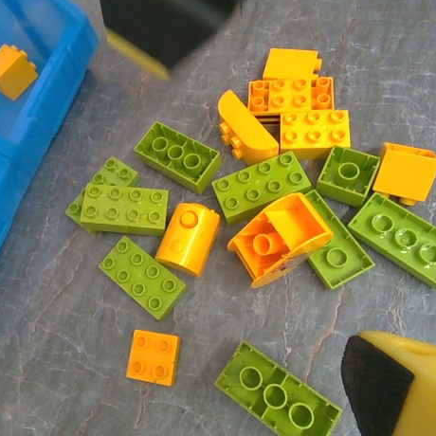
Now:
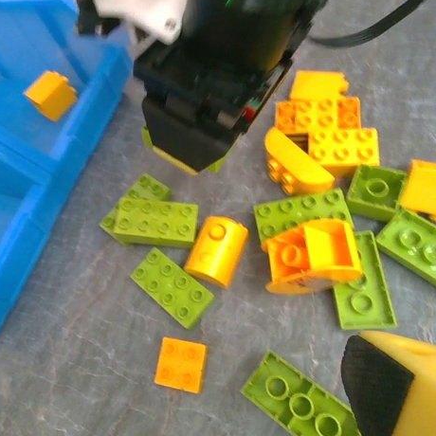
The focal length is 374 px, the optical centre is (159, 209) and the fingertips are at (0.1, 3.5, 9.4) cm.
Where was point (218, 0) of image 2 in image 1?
out of view
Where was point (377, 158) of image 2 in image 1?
[349, 141]
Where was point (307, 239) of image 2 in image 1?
[275, 223]
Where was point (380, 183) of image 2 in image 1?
[352, 166]
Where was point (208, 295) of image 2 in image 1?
[179, 284]
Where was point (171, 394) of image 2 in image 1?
[144, 387]
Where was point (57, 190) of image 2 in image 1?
[17, 175]
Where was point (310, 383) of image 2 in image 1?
[284, 372]
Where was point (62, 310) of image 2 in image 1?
[27, 303]
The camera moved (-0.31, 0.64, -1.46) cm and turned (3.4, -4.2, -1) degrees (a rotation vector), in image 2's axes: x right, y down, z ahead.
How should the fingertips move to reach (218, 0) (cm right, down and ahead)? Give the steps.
Match in image 1: out of view, so can't triangulate
Depth by eye ≈ 16.0 cm
Right of the camera = (x − centre x) × depth / focal length = (218 − 159) × 16.0 / 374 = 2.5 cm
Down from the camera = (y − centre y) × depth / focal length = (0 − 209) × 16.0 / 374 = -8.9 cm
From the fingertips = (right, down, depth) − fingertips = (2.5, -8.9, 16.0) − (0.1, 3.5, 9.4) = (2.4, -12.4, 6.6) cm
Between the fingers? no
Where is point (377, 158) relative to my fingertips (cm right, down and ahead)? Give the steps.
Match in image 1: (349, 141)
Lens distortion: small
Corrected for the turn = (349, 141) rotated by (-3.4, 4.2, 1) degrees = (384, 165)
Parallax in x = 384 − 377 = 7 px, too small to triangulate
Depth by eye ≈ 26.9 cm
Right of the camera ≈ 15.9 cm
Down from the camera ≈ -3.7 cm
From the fingertips = (right, down, depth) − fingertips = (15.9, -3.7, 26.9) − (0.1, 3.5, 9.4) = (15.8, -7.2, 17.5) cm
Between the fingers? no
